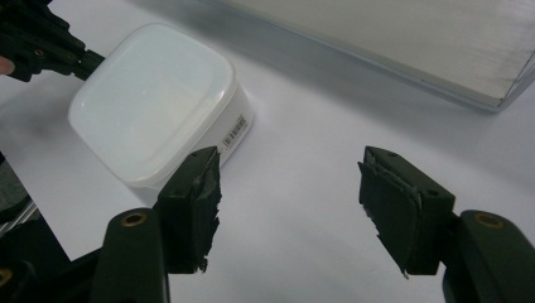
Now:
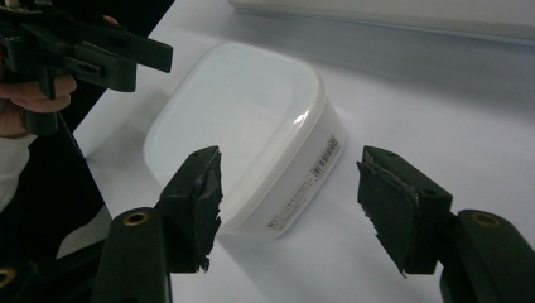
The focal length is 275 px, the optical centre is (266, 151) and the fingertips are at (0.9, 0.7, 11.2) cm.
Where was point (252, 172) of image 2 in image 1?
[173, 139]
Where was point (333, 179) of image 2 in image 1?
[242, 150]
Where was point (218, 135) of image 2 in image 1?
[146, 107]
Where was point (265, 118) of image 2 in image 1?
[187, 95]
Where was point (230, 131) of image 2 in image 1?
[157, 105]
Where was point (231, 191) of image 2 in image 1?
[154, 155]
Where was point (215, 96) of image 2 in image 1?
[144, 72]
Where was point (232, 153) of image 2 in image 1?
[157, 123]
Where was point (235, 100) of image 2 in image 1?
[163, 78]
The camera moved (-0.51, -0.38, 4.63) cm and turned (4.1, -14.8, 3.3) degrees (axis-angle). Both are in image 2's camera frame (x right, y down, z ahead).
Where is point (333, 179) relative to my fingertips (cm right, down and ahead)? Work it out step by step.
Match in image 1: (242, 150)
Lens distortion: small
Corrected for the turn = (242, 150) rotated by (-4.1, 14.8, -3.3) degrees = (314, 169)
Shift in x = 314 − 333 = -19 px
Pixels from centre = 314 − 266 = 48 px
Depth = (focal length × move right − pixels from centre × move ahead) ÷ shift = (275 × (-0.51) − 48 × 4.63) ÷ (-19) = (-140.25 − 222.24) ÷ (-19) = -362.49 ÷ (-19) = 19.1 cm
Right of the camera = (x − centre x) × depth ÷ focal length = (333 − 266) × 19.1 ÷ 275 = 4.7 cm
Down from the camera = (y − centre y) × depth ÷ focal length = (179 − 151) × 19.1 ÷ 275 = 1.9 cm
Offset = (right, down, depth) − fingertips = (4.7, 1.9, 19.1) − (0.9, 0.7, 11.2) = (3.8, 1.2, 7.9) cm
Between the fingers? no
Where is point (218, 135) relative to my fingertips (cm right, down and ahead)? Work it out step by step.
Match in image 1: (146, 107)
Lens distortion: small
Corrected for the turn = (146, 107) rotated by (-4.1, 14.8, -3.3) degrees = (223, 134)
Shift in x = 223 − 218 = 5 px, too small to triangulate
Estimated depth ≈ 16.8 cm
Right of the camera = (x − centre x) × depth ÷ focal length = (218 − 266) × 16.8 ÷ 275 = -2.9 cm
Down from the camera = (y − centre y) × depth ÷ focal length = (135 − 151) × 16.8 ÷ 275 = -1.0 cm
Offset = (right, down, depth) − fingertips = (-2.9, -1.0, 16.8) − (0.9, 0.7, 11.2) = (-3.8, -1.7, 5.6) cm
Between the fingers? no
